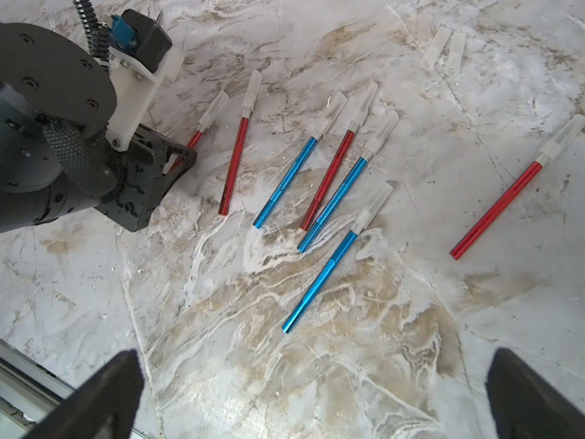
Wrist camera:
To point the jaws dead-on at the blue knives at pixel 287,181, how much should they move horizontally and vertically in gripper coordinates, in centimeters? left by 2.8, down by 7.0
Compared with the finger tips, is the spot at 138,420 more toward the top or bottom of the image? Bottom
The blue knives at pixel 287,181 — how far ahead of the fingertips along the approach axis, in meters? 0.227
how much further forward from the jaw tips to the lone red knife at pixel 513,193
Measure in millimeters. 175
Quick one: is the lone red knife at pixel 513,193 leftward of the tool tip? No
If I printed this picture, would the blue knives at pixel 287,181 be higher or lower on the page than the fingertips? Higher
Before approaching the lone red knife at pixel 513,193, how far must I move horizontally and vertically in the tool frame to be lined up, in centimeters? right by 15.0, down by 5.1
